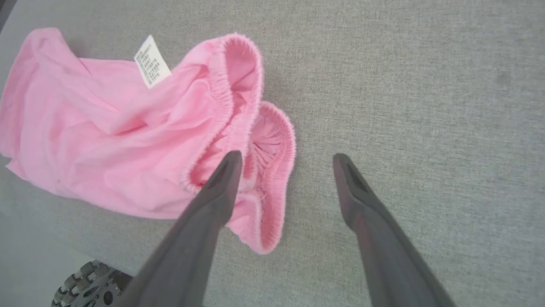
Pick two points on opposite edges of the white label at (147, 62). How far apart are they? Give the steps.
True size ≈ 2.4 cm
Edge pixels: (138, 67), (161, 55)
Apparent size = √((161 − 138)² + (67 − 55)²) = 26 px
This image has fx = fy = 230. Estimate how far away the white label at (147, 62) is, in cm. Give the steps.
Distance = focal length × true size ÷ apparent size = 230 × 2.4 ÷ 26 = 21.2 cm
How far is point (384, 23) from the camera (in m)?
0.162
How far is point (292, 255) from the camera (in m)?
0.151
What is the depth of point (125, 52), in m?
0.219
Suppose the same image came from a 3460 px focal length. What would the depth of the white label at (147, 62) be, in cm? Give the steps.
Distance = focal length × true size ÷ apparent size = 3460 × 2.4 ÷ 26 = 319.4 cm
